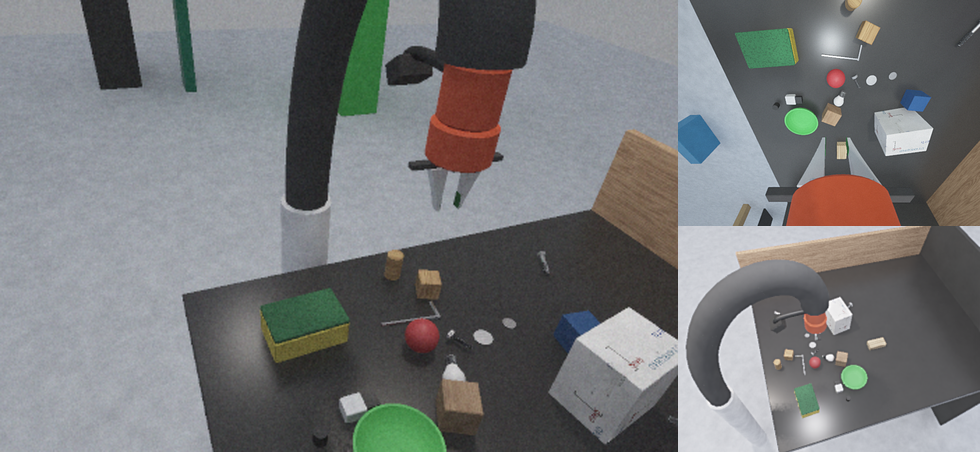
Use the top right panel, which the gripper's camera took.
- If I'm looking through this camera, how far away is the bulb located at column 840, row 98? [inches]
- 12.8 in
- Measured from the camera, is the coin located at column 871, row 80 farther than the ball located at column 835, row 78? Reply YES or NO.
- YES
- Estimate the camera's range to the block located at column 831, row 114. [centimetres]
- 32.9 cm
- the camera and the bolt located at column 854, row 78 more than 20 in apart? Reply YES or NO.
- NO
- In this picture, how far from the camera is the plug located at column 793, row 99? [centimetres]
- 33.1 cm
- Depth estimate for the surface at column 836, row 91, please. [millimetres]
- 337 mm
